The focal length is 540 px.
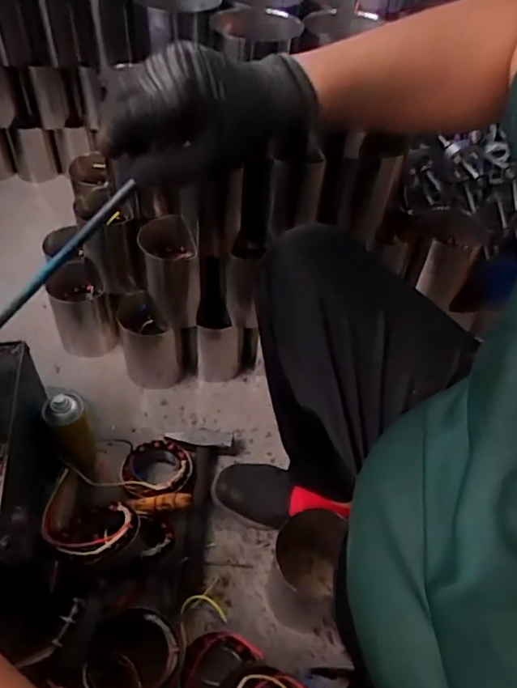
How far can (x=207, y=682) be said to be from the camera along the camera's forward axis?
75.0cm

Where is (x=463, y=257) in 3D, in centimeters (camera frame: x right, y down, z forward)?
(37.2, -15.7, 98.8)

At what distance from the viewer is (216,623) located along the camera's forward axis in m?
0.789

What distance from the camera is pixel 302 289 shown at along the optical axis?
0.579m

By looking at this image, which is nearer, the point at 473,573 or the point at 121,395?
the point at 473,573

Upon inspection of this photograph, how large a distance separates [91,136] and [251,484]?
1099mm

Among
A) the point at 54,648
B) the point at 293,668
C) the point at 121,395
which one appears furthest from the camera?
the point at 121,395

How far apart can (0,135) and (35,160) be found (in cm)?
11.4

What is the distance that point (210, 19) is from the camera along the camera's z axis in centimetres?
72.7

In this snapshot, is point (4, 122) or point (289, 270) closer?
point (289, 270)

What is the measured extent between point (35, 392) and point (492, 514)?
699mm

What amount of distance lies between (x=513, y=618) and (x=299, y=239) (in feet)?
1.455

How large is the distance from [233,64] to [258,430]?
716 millimetres

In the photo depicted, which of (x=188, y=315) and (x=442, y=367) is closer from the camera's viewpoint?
(x=442, y=367)

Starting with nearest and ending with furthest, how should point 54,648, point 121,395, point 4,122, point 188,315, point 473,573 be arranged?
point 473,573 < point 54,648 < point 188,315 < point 121,395 < point 4,122

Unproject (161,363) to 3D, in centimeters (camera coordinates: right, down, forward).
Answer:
(-19.0, 3.7, 106.8)

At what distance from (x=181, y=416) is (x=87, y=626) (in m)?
0.427

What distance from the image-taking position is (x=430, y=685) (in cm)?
34.3

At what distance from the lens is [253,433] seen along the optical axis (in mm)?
1022

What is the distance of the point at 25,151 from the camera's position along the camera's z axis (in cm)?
152.3

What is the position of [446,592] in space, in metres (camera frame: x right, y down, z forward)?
(0.110, 0.146, 0.319)

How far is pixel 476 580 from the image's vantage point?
30.2 cm

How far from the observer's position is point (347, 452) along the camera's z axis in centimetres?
63.2
